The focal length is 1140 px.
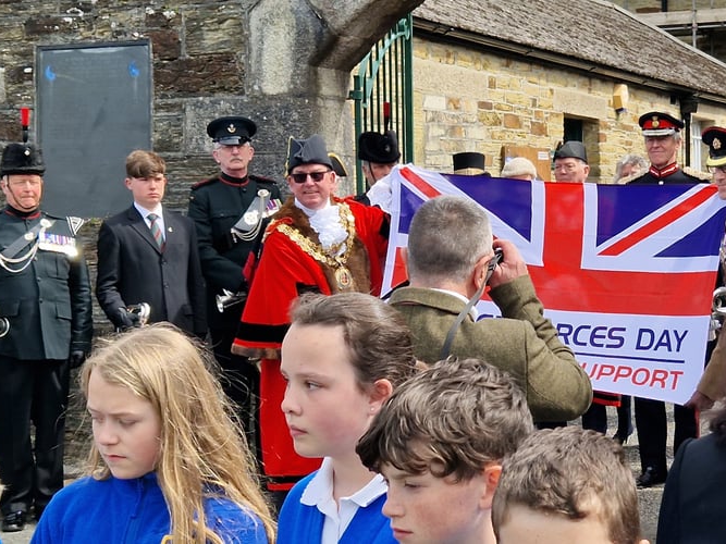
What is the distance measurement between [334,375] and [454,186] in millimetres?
3429

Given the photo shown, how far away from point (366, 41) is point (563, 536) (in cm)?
521

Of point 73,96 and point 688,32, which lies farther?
point 688,32

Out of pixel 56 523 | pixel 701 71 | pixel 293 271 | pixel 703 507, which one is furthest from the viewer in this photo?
pixel 701 71

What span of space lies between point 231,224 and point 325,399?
4075 mm

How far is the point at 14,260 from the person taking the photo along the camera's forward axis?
6.14 m

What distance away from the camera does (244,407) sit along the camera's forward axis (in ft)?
21.5

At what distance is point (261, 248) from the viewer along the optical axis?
217 inches

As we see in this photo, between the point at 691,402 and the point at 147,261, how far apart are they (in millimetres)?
3031

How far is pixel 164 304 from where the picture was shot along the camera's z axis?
6.19 meters

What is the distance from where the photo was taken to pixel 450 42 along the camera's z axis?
12275 mm

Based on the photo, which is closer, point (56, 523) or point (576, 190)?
point (56, 523)

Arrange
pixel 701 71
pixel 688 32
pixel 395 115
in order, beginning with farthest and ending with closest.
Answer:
pixel 688 32 → pixel 701 71 → pixel 395 115

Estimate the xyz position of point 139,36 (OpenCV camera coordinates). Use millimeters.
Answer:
(-1337, -1412, 6842)

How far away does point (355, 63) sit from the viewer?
6840 mm

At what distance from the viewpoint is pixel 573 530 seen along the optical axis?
1805 mm

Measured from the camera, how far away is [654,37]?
68.7 ft

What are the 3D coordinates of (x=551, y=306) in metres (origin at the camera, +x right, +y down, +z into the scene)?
(0.90, 0.16, 5.48)

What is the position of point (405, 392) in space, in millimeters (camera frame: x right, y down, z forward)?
(81, 229, 2176)

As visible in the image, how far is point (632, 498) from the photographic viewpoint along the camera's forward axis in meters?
1.90

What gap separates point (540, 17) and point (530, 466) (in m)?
14.4

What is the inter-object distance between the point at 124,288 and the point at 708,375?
3.27 m
